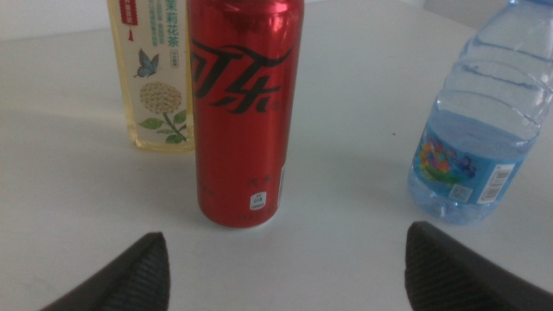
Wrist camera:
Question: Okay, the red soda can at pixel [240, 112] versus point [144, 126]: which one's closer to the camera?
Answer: Comparing the red soda can at pixel [240, 112] and point [144, 126], the smaller distance from the camera belongs to the red soda can at pixel [240, 112].

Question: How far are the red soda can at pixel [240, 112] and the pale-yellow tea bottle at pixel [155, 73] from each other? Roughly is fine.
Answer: The real-world distance between the red soda can at pixel [240, 112] and the pale-yellow tea bottle at pixel [155, 73] is approximately 10cm.

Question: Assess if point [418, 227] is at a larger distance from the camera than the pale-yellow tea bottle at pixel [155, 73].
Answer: No.

